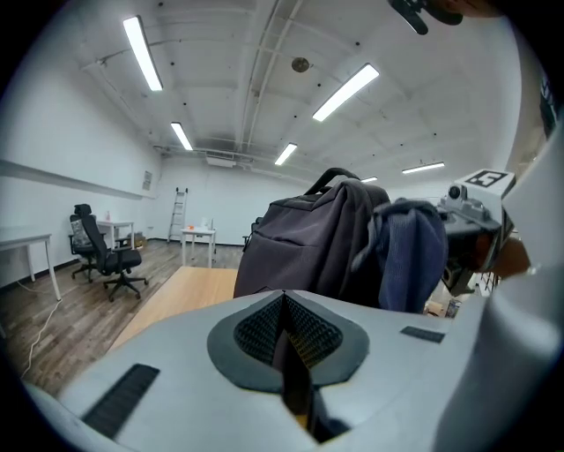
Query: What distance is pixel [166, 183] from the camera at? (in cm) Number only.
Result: 362
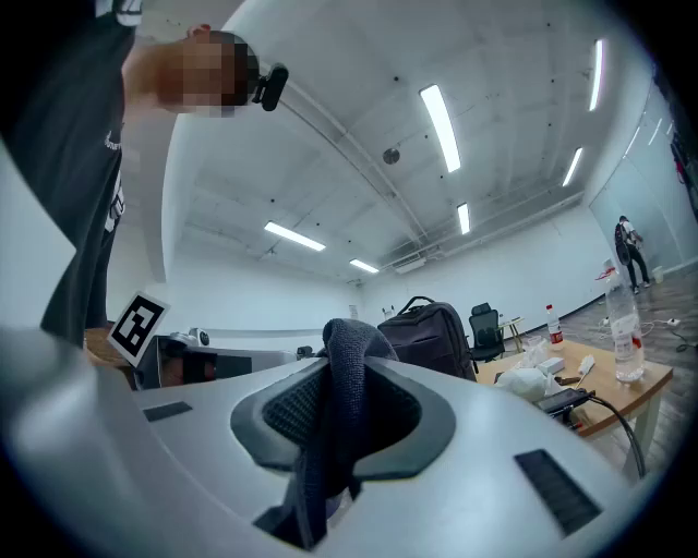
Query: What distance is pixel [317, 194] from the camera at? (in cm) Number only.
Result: 273
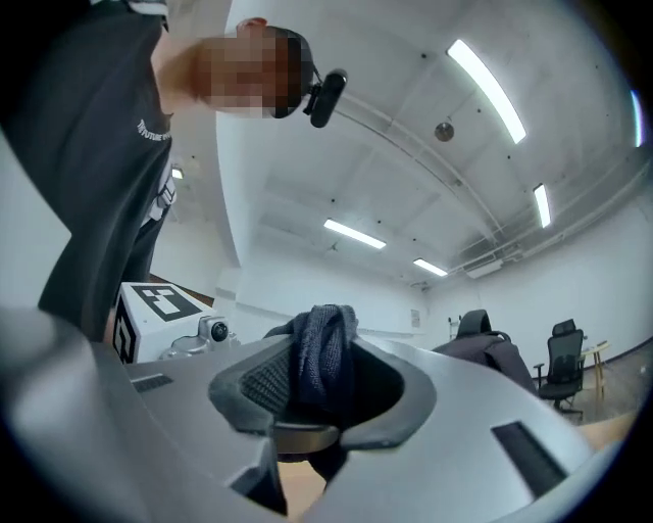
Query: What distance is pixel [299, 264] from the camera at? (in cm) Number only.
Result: 361
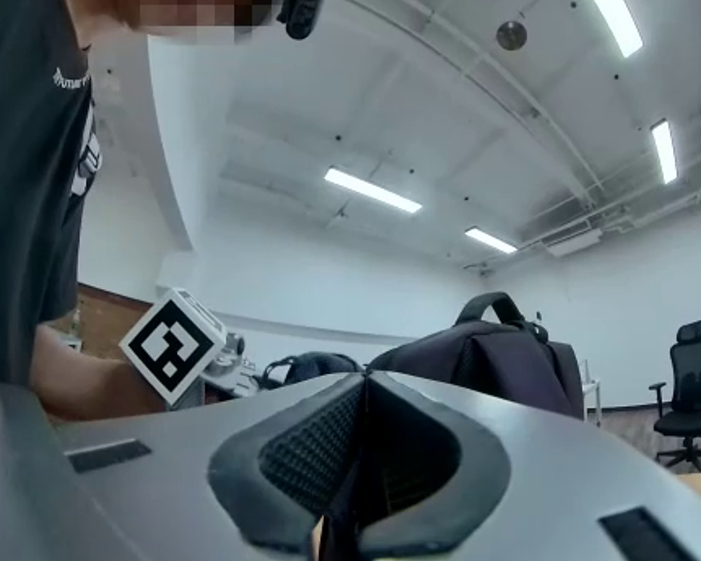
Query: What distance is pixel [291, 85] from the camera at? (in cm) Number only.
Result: 200
